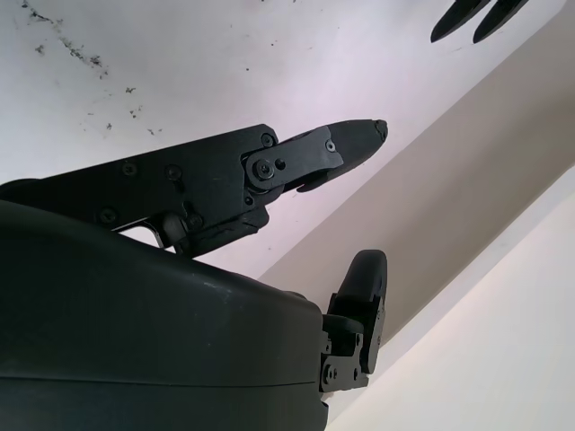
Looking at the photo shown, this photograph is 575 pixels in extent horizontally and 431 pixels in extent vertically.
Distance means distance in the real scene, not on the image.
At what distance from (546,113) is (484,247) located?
1.082 ft

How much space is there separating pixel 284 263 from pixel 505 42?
1.943 ft

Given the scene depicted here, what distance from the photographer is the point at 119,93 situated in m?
0.225

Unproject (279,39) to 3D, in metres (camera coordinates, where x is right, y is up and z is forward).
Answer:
(-0.012, 0.144, 0.286)

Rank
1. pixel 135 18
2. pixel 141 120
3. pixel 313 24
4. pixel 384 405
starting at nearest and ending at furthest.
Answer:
pixel 135 18 → pixel 141 120 → pixel 313 24 → pixel 384 405

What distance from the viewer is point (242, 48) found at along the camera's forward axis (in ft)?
0.873

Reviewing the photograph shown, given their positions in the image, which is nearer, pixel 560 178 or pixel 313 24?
pixel 313 24

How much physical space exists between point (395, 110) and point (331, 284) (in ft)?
1.134

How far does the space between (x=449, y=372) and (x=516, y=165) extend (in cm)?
44.6

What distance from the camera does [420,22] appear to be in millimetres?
414

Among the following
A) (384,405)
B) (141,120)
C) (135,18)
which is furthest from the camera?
(384,405)

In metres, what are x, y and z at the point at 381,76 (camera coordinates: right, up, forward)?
(0.108, 0.176, 0.442)

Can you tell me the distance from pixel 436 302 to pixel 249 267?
1.126ft

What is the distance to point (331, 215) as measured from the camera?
691mm

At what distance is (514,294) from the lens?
0.683 m

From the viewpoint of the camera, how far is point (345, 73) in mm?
383

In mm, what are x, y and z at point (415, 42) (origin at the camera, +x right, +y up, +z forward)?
(151, 218, 439)

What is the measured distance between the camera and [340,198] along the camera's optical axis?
0.666 m

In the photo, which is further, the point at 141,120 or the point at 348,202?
the point at 348,202

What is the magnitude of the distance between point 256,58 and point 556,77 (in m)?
0.767

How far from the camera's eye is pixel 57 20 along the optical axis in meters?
0.177

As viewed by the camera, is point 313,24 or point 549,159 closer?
point 313,24

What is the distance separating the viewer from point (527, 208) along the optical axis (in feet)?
2.163
